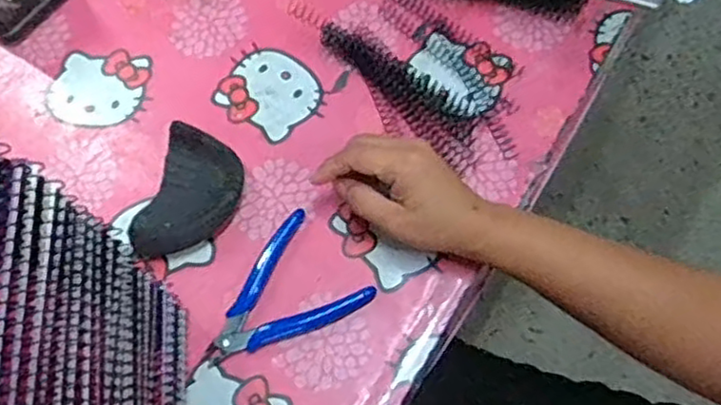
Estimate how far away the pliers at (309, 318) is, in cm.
49.6
